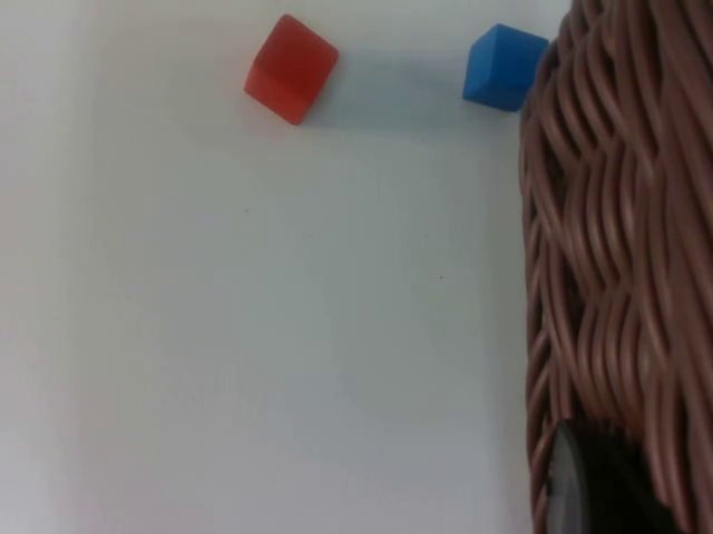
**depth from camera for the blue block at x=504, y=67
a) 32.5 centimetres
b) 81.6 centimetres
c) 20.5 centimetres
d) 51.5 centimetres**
a)

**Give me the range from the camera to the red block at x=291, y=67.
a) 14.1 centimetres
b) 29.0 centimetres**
b)

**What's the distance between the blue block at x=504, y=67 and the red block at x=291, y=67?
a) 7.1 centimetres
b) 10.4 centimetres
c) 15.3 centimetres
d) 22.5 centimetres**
b)

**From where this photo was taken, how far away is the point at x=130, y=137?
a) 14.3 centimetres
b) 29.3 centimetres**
b)

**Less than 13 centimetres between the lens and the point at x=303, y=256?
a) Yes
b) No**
b)

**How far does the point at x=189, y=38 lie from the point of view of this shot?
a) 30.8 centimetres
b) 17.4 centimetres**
a)

